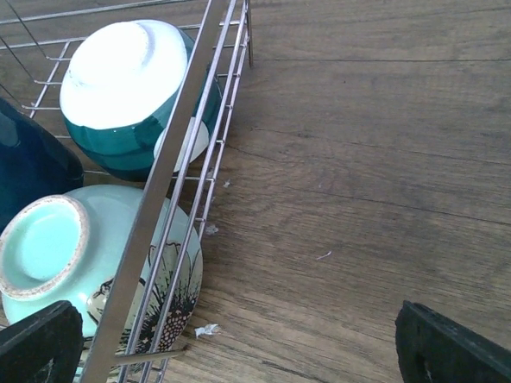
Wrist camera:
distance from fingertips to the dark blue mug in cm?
18.3 cm.
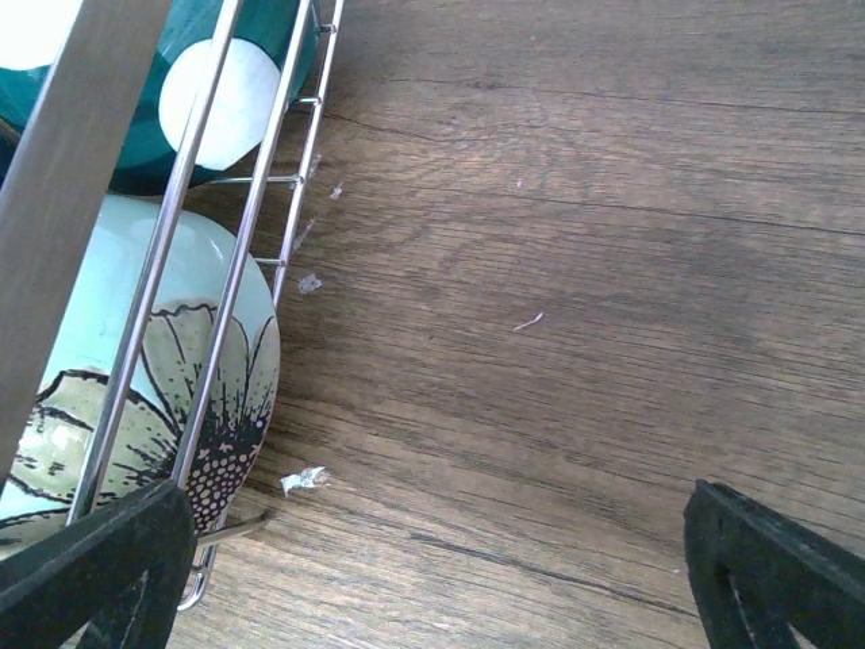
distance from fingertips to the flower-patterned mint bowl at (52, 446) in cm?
8.4 cm.
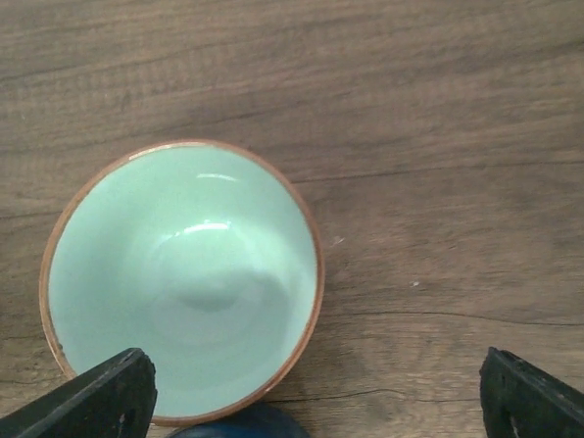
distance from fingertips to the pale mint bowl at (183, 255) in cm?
12.4 cm.
